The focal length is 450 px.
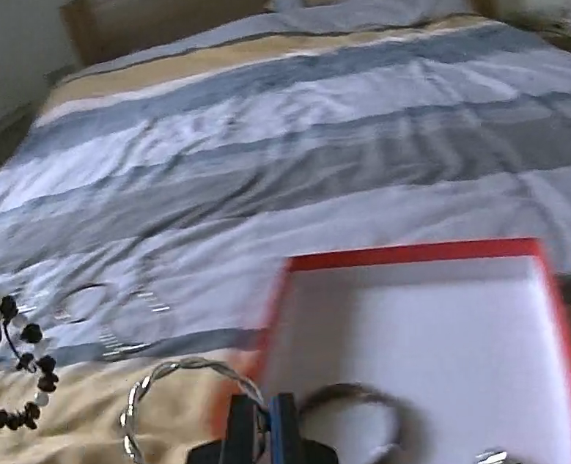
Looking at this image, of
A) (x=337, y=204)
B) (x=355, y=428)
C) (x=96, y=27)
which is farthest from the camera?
(x=96, y=27)

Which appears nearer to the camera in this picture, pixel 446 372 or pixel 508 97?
pixel 446 372

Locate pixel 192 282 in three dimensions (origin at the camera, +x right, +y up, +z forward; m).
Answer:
(-0.093, -0.050, 0.441)

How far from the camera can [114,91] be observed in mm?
1454

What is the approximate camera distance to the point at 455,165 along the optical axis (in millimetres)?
493

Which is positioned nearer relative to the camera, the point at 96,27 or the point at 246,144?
the point at 246,144

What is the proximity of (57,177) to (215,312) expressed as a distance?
2.348 feet

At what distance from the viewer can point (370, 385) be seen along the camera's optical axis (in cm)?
28.9

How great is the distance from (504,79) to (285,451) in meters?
0.826

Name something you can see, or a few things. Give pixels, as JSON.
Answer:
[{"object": "twisted silver wire bangle", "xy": [163, 424]}]

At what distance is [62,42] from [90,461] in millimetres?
2166

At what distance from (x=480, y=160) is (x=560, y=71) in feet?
1.448

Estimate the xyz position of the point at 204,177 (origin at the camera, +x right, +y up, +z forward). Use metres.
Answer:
(-0.119, 0.081, 0.656)

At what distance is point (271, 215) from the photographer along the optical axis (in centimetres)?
50.9

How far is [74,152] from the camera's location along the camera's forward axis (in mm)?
1055

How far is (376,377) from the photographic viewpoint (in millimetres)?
294

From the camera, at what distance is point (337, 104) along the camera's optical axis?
80.0 centimetres

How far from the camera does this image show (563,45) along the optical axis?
1363 millimetres
